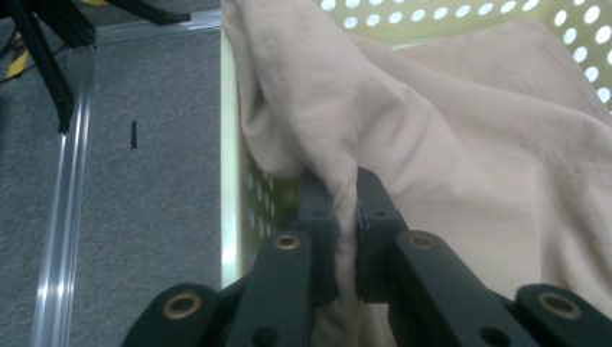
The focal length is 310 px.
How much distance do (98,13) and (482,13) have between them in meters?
1.347

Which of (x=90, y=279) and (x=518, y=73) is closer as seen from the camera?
(x=518, y=73)

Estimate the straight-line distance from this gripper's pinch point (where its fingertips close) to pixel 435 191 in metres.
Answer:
0.063

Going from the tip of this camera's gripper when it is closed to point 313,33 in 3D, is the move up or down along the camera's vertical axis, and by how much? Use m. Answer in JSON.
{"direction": "up", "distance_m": 0.058}

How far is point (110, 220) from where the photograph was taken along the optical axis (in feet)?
2.895

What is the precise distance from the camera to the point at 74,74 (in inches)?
41.04

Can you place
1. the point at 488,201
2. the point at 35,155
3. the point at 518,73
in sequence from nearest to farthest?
the point at 488,201
the point at 518,73
the point at 35,155

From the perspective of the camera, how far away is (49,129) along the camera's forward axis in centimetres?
98.1

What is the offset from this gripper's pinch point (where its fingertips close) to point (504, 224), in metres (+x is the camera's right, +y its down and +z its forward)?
(0.089, 0.018, 0.041)

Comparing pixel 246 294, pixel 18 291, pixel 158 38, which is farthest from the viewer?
pixel 158 38

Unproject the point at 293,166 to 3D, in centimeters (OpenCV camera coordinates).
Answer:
(-0.4, -0.2, 10.5)

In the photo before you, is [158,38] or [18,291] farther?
[158,38]

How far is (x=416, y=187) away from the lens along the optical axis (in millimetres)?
147

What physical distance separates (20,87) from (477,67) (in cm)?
135.8

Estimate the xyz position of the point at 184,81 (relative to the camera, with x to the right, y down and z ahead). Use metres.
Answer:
(-0.400, -0.300, 1.022)

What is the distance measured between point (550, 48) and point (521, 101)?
0.051 metres

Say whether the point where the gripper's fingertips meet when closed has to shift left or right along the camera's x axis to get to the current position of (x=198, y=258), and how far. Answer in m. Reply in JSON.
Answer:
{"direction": "left", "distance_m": 0.295}

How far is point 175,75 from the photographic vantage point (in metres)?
1.031

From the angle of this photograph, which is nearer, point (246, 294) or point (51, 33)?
point (246, 294)

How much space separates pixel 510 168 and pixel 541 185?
0.059ft

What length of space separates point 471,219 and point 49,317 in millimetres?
1039

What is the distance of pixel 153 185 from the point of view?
911 millimetres

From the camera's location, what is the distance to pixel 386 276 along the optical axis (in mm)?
79

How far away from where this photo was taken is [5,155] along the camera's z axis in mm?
950

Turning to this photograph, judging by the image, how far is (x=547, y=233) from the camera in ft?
0.532

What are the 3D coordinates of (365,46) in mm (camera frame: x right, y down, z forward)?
(38, -80, 198)

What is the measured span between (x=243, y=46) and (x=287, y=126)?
44mm
